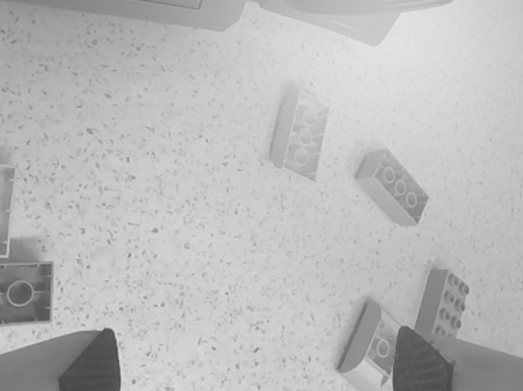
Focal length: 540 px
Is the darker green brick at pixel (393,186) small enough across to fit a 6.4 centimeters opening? Yes
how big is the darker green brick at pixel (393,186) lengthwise Physically, the darker green brick at pixel (393,186) is about 7.1 centimeters in length.
